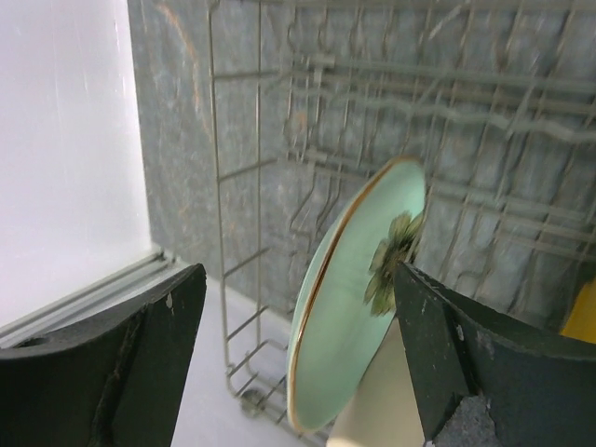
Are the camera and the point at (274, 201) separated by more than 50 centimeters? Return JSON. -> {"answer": false}
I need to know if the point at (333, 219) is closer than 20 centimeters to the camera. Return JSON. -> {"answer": false}
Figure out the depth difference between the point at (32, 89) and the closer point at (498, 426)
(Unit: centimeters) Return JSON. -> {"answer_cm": 34.0}
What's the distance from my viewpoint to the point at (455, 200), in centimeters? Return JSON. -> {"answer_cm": 30.3}
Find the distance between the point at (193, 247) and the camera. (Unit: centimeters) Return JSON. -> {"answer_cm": 54.0}
